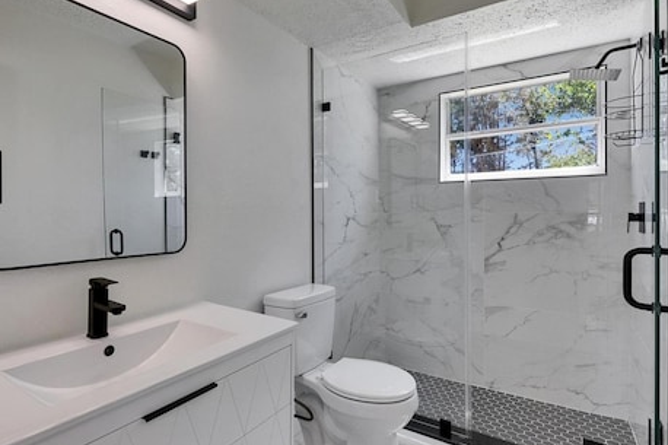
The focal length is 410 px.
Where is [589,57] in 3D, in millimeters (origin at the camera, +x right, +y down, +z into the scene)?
(1558, -1015, 2630)

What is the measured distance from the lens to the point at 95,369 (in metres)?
1.23

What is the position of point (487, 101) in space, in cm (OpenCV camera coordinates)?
(106, -85, 294)

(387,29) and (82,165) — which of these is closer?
(82,165)

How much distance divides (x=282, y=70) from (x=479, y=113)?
1.48 metres

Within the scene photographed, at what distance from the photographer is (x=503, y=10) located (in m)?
2.10

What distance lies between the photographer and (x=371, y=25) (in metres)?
2.22

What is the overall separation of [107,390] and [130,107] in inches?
39.0

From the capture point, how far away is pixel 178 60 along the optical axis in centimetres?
161

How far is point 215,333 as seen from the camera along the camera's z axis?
1.39 metres

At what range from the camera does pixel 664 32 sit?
1593 millimetres

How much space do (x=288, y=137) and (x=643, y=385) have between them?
217cm

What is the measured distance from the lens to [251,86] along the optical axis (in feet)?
6.58

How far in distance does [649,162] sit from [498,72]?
126 centimetres

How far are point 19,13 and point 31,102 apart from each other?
0.26 m

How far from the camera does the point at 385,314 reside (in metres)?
3.14

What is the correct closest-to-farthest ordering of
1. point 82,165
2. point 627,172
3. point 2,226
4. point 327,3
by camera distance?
point 2,226, point 82,165, point 327,3, point 627,172

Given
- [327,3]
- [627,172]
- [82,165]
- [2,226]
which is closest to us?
[2,226]

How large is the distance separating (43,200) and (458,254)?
2399mm

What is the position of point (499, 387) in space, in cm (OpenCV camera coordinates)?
(108, 108, 285)

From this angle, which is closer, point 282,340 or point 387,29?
point 282,340

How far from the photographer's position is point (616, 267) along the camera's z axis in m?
2.57

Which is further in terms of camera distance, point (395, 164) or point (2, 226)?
point (395, 164)
